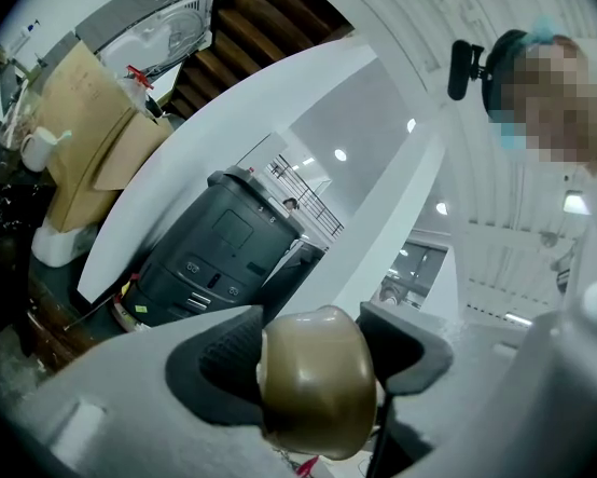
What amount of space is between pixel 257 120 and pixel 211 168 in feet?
1.449

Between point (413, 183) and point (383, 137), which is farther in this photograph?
point (383, 137)

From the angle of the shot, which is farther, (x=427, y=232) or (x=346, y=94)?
(x=427, y=232)

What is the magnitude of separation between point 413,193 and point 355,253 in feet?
1.496

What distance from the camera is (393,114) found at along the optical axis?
323.4 cm

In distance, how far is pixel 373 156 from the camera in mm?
4471

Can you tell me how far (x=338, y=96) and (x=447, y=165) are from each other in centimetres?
418.2

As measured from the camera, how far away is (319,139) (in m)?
4.892

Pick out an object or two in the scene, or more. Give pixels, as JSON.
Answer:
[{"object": "tan bowl", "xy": [316, 386]}]

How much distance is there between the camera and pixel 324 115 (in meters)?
4.185

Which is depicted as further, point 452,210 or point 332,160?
point 332,160

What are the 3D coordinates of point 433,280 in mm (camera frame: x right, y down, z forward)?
(4508, 1466, 4393)

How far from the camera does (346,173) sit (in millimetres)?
5396

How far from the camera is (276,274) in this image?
50.64 inches

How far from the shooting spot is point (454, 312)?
10.850ft

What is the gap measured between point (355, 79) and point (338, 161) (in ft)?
8.687

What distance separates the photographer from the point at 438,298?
3935 millimetres

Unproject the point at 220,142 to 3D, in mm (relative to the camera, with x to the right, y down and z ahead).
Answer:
(-411, -485, 723)
